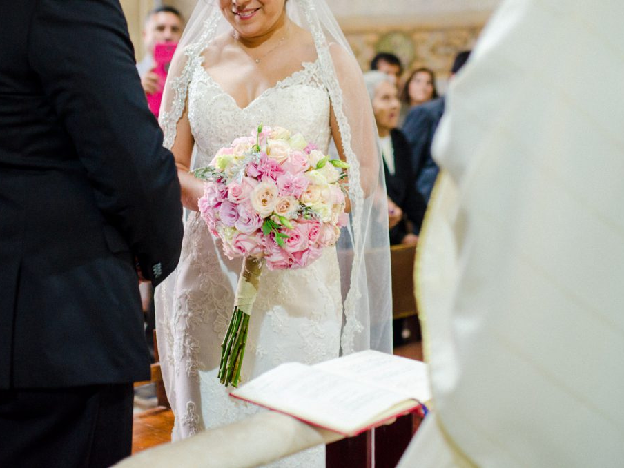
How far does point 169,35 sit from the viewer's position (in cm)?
579

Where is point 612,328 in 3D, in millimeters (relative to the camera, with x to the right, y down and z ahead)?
(366, 115, 999)

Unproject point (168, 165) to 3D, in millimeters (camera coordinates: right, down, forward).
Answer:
(-346, -165, 1955)

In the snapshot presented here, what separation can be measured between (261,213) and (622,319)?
5.48ft

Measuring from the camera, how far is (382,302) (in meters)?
3.40

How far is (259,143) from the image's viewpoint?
2662 millimetres

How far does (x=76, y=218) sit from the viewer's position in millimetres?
1893

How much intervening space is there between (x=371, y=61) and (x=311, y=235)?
575 centimetres

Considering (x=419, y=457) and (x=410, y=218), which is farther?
(x=410, y=218)

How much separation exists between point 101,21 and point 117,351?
0.76 m

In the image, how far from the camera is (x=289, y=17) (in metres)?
3.24

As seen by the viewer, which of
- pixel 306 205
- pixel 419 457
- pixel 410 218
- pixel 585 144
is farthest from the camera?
pixel 410 218

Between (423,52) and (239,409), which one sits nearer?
(239,409)

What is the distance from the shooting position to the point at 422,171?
6725 mm

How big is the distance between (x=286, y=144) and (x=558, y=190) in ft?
5.76

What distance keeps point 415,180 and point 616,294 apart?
5.41 meters

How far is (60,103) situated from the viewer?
178 centimetres

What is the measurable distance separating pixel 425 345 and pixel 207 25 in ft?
8.03

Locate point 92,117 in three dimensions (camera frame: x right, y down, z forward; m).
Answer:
(-0.48, -0.26, 1.78)

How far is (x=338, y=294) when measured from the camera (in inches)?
125

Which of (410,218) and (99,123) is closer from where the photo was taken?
(99,123)

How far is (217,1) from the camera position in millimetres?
3101

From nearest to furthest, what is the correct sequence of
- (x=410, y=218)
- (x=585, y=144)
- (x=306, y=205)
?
(x=585, y=144) < (x=306, y=205) < (x=410, y=218)
